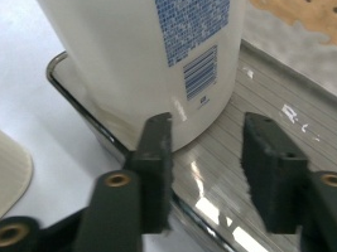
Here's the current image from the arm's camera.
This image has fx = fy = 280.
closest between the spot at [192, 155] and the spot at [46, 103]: The spot at [192, 155].
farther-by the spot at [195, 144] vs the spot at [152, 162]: 0.118 metres.
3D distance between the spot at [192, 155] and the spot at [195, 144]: 0.009 metres.
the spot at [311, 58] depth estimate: 0.197 metres.
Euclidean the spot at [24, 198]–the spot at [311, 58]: 0.225 metres.
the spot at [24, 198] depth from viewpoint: 0.189 metres.
